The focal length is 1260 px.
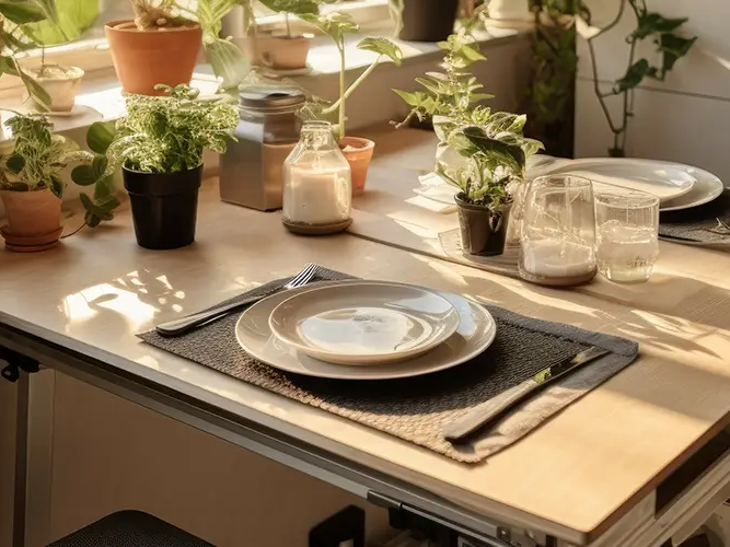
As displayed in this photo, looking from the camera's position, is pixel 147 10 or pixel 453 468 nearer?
pixel 453 468

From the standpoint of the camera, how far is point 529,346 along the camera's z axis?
1415 mm

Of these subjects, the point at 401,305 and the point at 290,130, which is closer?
the point at 401,305

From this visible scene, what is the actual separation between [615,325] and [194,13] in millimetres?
1023

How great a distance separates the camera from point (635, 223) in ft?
5.39

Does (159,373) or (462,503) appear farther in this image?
(159,373)

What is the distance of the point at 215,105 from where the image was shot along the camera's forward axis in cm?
180

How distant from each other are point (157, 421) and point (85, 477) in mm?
152

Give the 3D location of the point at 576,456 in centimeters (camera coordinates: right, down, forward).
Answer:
(20, 17, 116)

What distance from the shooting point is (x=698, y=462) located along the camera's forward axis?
1.27 meters

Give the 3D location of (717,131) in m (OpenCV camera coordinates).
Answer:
(0.75, -0.30, 2.65)

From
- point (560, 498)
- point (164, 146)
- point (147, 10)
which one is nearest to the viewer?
point (560, 498)

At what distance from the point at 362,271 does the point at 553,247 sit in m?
0.26

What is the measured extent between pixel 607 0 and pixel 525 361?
5.27ft

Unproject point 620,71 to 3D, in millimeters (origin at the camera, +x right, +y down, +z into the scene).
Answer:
(570, -451, 2796)

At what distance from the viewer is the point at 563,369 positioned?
4.41 ft

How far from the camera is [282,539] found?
7.88ft

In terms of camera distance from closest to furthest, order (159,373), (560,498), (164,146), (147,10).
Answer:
(560,498)
(159,373)
(164,146)
(147,10)

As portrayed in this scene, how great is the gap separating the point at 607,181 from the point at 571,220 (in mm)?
404

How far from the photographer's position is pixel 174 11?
7.07ft

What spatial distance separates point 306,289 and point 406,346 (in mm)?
200

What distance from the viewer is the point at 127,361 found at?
1386mm

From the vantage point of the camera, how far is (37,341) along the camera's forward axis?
1.55 metres
